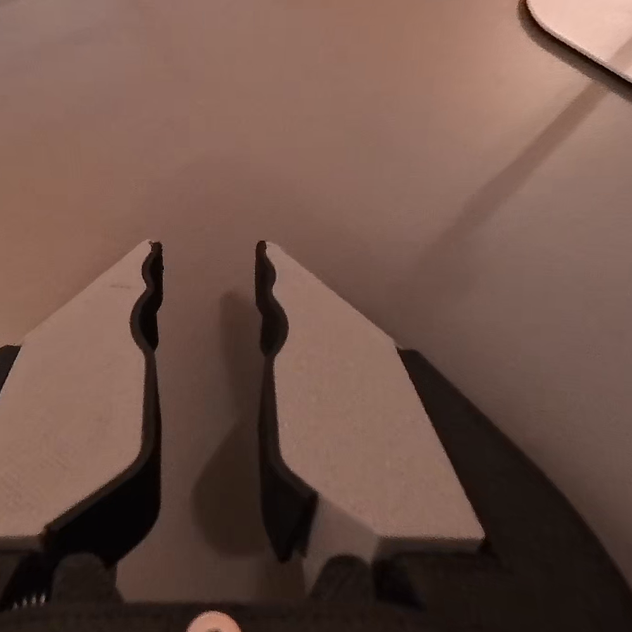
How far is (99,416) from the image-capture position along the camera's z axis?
0.07 metres

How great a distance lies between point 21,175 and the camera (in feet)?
0.60

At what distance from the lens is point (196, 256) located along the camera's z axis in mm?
180

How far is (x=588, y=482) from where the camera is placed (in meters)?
0.17

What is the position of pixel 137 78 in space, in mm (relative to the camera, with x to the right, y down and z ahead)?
(-79, -104, 206)

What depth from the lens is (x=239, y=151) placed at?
0.651 feet

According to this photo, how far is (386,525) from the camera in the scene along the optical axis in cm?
6.9

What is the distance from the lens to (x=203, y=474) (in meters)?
0.15

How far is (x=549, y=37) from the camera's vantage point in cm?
23.5

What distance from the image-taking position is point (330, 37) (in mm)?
225
